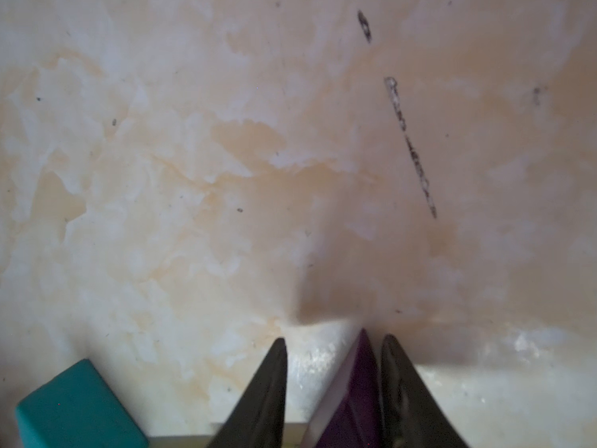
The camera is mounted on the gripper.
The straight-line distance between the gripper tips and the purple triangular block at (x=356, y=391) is 0.7 inches.
